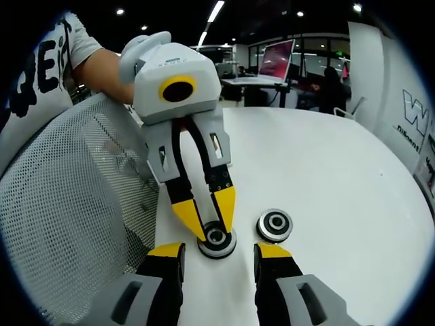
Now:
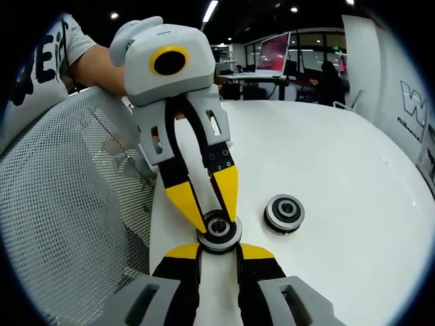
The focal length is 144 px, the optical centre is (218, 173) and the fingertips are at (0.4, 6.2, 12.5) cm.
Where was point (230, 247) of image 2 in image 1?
[226, 253]
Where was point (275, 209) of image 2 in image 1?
[266, 222]
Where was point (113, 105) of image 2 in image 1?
[117, 112]
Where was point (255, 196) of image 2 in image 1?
[249, 208]
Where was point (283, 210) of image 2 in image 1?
[273, 223]
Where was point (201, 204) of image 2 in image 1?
[202, 216]
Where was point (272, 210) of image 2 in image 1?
[264, 223]
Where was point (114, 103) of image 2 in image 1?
[118, 110]
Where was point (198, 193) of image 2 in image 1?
[200, 205]
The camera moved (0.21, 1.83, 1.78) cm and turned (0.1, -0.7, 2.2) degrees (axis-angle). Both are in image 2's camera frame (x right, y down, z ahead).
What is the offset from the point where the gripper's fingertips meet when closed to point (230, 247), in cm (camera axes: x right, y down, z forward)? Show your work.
Same point in image 1: (226, 253)
Lens distortion: too large to triangulate
Estimated depth ≈ 11.1 cm
Right of the camera ≈ 1.0 cm
Down from the camera ≈ 6.3 cm
Offset = (right, down, depth) - fingertips = (1.0, 6.3, 11.1) - (0.4, 6.2, 12.5) = (0.6, 0.1, -1.4) cm
If I closed now, would that point be between the fingertips? yes
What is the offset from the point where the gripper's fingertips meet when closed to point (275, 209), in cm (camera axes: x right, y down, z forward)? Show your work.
Same point in image 1: (266, 222)
Lens distortion: too large to triangulate
Estimated depth ≈ 13.3 cm
Right of the camera ≈ 5.7 cm
Down from the camera ≈ 3.6 cm
Offset = (right, down, depth) - fingertips = (5.7, 3.6, 13.3) - (0.4, 6.2, 12.5) = (5.3, -2.6, 0.8) cm
If I closed now, would that point be between the fingertips? no
